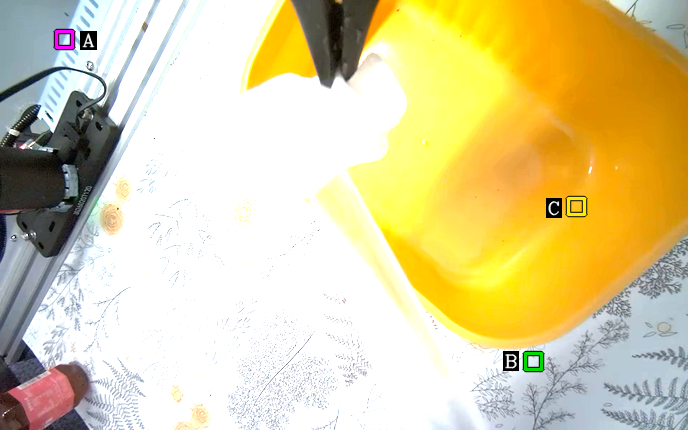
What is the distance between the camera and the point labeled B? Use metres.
0.196 m
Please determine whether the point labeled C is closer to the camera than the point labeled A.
yes
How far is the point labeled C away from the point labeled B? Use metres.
0.121 m
